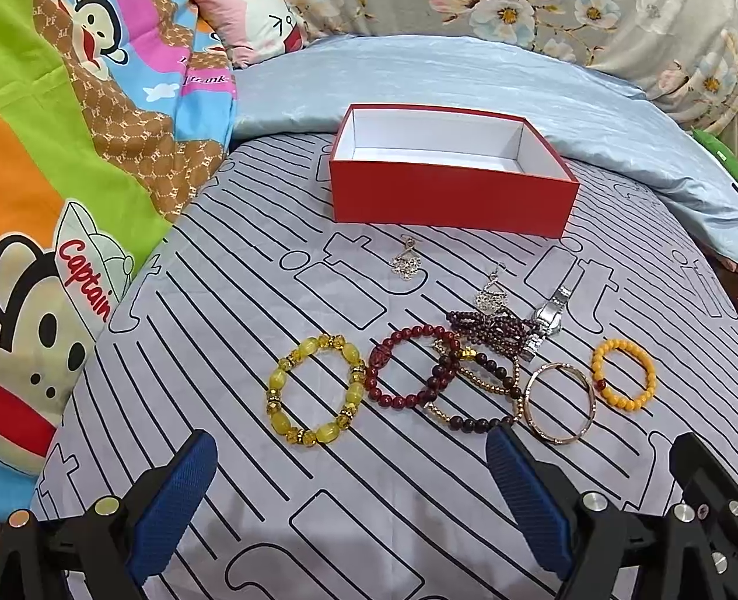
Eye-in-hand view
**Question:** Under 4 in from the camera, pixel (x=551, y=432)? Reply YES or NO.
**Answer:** NO

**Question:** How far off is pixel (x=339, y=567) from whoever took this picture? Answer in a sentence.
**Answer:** The picture puts pixel (x=339, y=567) at a depth of 5.8 in.

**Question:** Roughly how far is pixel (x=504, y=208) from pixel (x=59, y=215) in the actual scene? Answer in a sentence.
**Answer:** The straight-line distance between pixel (x=504, y=208) and pixel (x=59, y=215) is 15.4 in.

